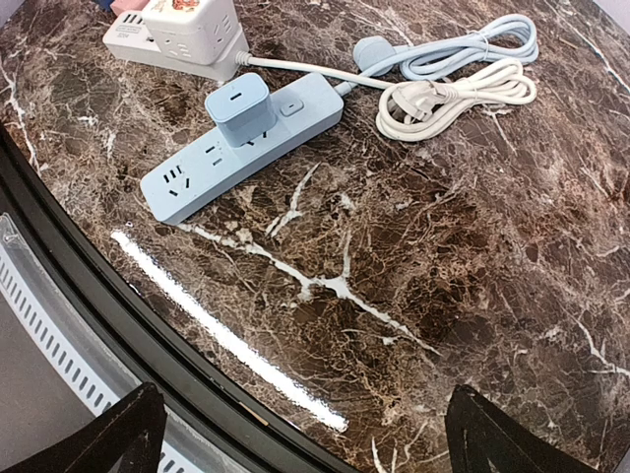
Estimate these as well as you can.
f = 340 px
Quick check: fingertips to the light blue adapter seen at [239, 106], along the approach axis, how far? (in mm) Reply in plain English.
Along the gripper's pointing direction, the light blue adapter seen at [239, 106] lies ahead of the fingertips by 161 millimeters.
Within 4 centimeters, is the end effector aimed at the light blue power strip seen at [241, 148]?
No
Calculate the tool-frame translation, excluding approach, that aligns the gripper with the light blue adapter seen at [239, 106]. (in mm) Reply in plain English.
The alignment correction needed for the light blue adapter seen at [239, 106] in the tool frame is 44 millimeters to the left and 75 millimeters up.
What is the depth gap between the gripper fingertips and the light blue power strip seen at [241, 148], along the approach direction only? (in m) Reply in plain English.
The light blue power strip seen at [241, 148] lies ahead of the gripper tips, along the gripper axis, by 0.189 meters.
